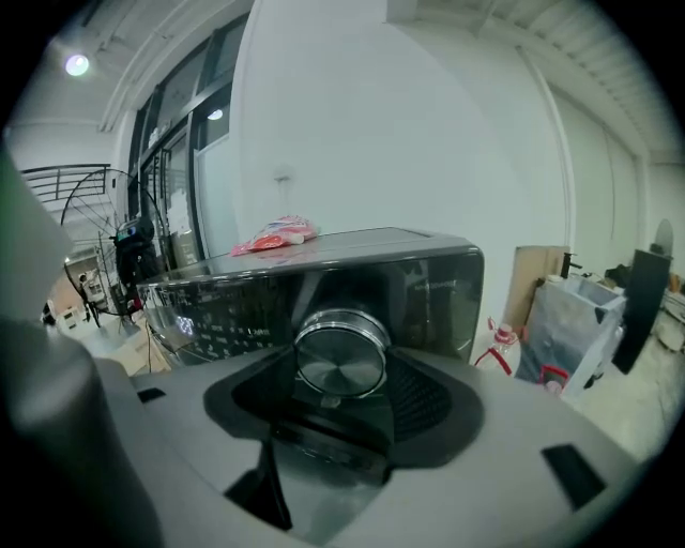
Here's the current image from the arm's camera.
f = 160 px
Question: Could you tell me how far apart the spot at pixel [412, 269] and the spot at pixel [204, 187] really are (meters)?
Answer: 2.060 meters

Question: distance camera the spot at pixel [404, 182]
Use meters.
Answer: 0.701 meters

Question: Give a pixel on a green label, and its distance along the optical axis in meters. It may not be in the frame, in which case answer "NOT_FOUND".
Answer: NOT_FOUND

